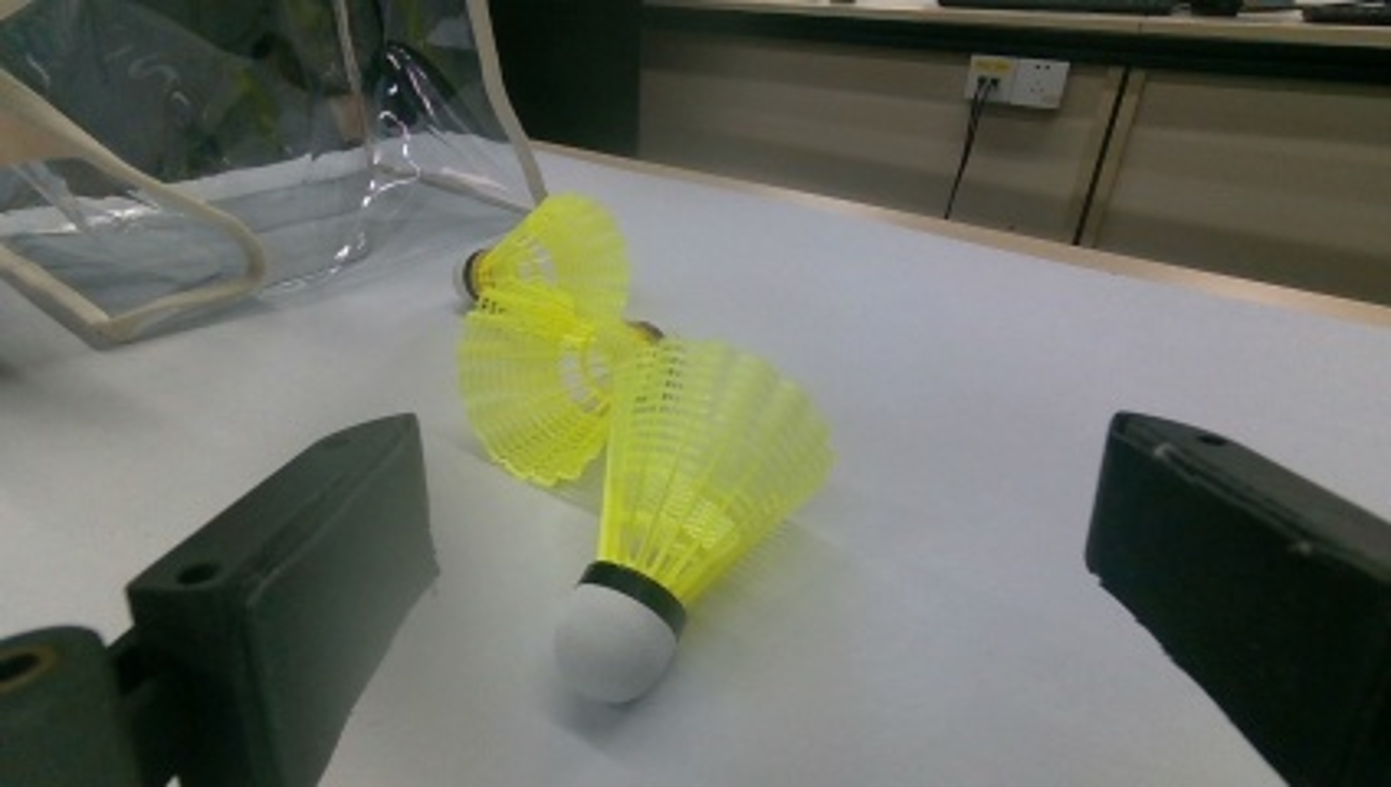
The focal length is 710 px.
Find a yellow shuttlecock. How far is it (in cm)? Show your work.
Position in the image: (716, 441)
Opposite edges: (562, 616), (770, 367)
Apparent size = √((770 - 562)² + (616 - 367)²) = 324 px
True size ≈ 7.5 cm
Depth = focal length · true size / apparent size = 710 · 7.5 / 324 = 16.4 cm
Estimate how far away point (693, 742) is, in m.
0.15
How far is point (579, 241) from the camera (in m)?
0.32
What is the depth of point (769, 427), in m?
0.18
